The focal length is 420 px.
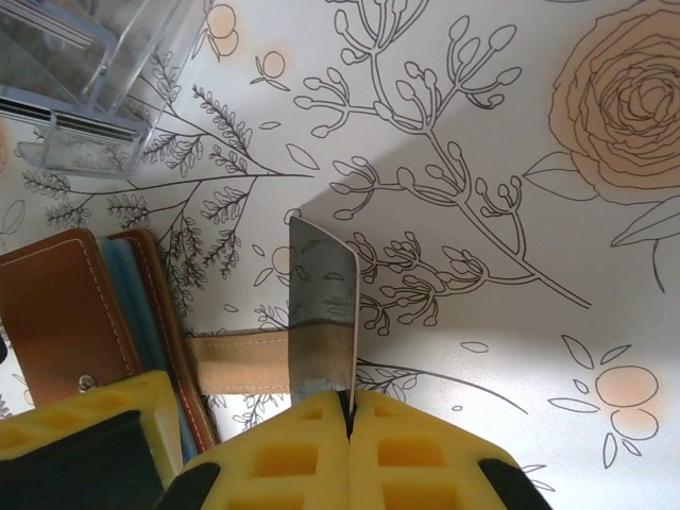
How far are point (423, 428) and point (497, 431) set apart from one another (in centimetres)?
5.4

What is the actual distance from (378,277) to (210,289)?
5.9cm

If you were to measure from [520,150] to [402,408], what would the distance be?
0.063 meters

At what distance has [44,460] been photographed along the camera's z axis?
76 mm

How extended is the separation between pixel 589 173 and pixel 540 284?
0.028 m

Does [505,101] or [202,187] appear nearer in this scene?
[505,101]

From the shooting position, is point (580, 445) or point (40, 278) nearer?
point (580, 445)

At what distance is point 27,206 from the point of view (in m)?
0.163

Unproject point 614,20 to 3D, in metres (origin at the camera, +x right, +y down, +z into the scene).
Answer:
(0.055, -0.048, 0.084)

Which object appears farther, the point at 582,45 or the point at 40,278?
the point at 40,278

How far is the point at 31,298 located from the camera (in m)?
0.142

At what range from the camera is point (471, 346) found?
0.363ft

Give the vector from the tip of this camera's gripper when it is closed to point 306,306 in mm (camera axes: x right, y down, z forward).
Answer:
(-12, -20, 28)

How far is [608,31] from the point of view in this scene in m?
0.084

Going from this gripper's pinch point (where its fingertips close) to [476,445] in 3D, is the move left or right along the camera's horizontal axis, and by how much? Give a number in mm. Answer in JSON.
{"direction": "right", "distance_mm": 20}

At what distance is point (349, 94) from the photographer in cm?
10.7

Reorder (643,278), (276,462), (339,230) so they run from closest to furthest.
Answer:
(276,462) < (643,278) < (339,230)

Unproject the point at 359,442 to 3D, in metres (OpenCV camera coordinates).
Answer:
(0.003, 0.031, 0.068)

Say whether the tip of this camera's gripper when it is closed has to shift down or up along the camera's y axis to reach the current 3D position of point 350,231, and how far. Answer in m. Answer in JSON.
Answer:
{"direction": "up", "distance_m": 0.042}

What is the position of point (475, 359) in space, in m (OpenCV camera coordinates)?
(0.035, 0.028, 0.111)

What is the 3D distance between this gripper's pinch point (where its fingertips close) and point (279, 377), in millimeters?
48

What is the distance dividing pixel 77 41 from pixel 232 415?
122 millimetres

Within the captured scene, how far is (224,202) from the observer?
0.421 feet

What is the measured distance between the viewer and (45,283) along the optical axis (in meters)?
0.138

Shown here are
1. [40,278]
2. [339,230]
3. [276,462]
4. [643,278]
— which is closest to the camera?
[276,462]

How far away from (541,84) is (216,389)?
0.135 meters

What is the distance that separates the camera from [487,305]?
0.107 m
